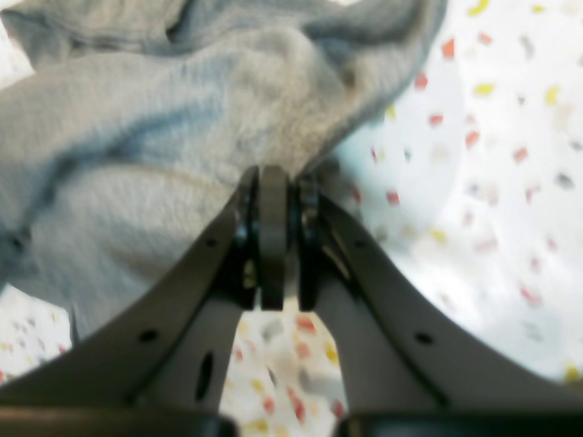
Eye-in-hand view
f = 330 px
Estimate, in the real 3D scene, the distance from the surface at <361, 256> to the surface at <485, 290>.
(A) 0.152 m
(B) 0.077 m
(A)
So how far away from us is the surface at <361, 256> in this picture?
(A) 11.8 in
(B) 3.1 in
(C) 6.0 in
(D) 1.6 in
(B)
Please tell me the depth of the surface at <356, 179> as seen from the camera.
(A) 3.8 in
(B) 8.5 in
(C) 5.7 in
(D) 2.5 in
(B)
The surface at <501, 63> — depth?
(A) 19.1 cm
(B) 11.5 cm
(A)
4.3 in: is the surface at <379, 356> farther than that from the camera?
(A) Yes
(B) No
(B)
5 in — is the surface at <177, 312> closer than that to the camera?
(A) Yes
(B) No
(A)
